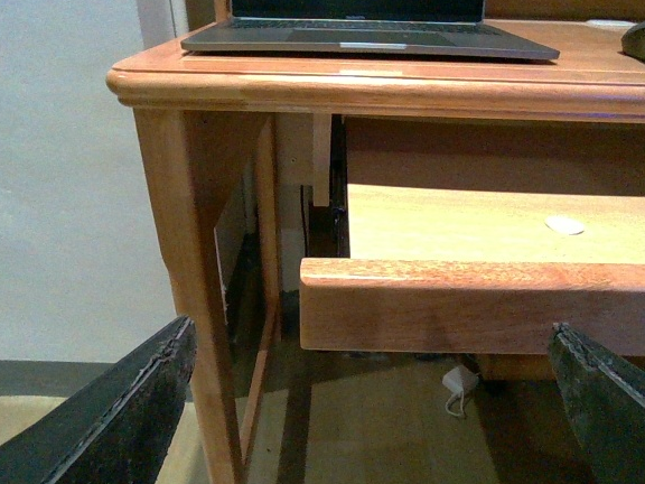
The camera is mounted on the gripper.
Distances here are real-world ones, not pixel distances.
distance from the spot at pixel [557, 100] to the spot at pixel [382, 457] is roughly 77.8 cm
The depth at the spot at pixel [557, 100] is 29.6 cm.
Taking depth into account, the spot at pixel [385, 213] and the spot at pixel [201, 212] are 16.5 cm apart.
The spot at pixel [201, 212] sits 37.8 cm from the camera.
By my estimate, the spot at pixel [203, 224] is 38.8 cm from the camera.
